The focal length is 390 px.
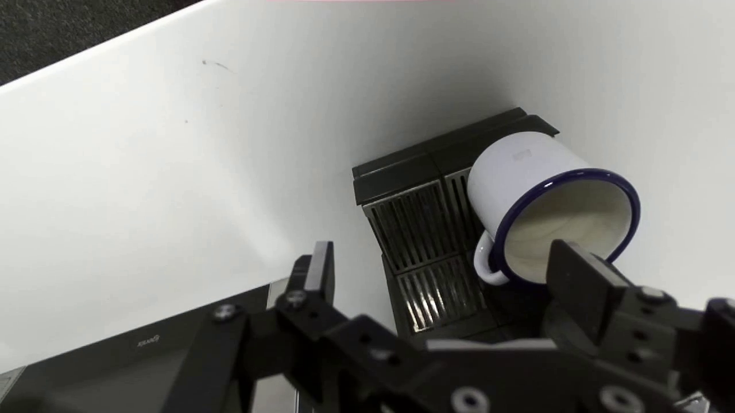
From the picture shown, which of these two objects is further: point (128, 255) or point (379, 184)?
point (128, 255)

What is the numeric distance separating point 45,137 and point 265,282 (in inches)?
9.71

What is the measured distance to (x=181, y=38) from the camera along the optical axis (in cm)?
31.2

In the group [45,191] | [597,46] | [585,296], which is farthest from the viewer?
[45,191]

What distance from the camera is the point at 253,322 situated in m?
0.11

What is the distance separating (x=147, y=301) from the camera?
44.9 cm

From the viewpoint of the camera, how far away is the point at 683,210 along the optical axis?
450 mm

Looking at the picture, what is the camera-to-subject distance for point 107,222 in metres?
0.39

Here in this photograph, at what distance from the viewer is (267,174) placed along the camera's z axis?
0.38 meters

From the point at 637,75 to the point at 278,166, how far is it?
1.127ft

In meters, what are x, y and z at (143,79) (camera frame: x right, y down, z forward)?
(-0.181, -0.105, 0.325)

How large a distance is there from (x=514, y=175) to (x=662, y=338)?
17.6cm

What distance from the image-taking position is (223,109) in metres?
0.34

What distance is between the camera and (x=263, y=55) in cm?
32.4

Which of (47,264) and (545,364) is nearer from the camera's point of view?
(545,364)

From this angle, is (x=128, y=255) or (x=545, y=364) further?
(x=128, y=255)

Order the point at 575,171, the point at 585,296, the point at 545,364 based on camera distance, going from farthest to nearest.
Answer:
1. the point at 575,171
2. the point at 585,296
3. the point at 545,364

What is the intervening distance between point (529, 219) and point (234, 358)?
27.5cm

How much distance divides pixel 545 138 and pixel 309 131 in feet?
0.65

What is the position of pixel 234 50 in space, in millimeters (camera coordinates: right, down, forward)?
(-104, -127, 320)

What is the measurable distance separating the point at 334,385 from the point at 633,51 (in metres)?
0.40

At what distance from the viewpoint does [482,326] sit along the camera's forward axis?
29.3cm

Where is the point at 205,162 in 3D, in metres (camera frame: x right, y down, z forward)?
(-0.146, -0.041, 0.369)
